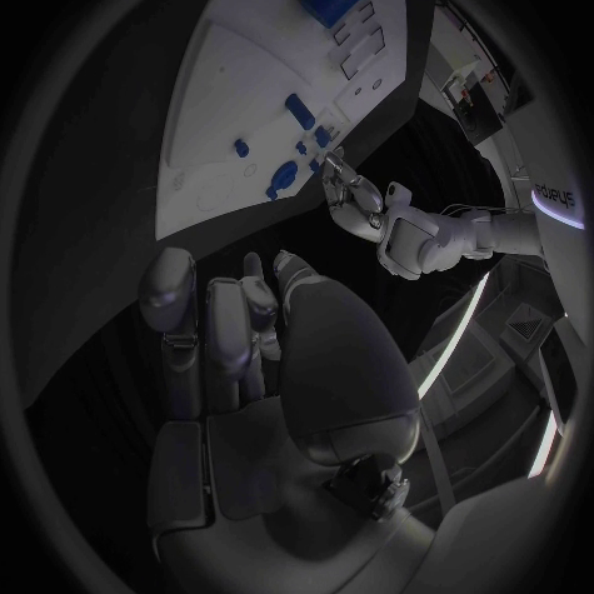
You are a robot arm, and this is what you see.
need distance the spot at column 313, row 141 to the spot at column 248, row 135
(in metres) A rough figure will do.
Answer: Estimated: 0.17 metres.
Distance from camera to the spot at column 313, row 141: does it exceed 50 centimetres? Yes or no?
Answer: No.
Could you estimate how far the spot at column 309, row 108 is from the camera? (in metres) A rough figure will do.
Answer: Around 0.18 metres.
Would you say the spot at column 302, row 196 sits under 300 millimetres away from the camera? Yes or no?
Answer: No.
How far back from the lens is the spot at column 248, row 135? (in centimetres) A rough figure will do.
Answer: It's 15 centimetres away.
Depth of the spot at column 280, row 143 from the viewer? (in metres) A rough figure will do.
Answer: That's 0.21 metres.
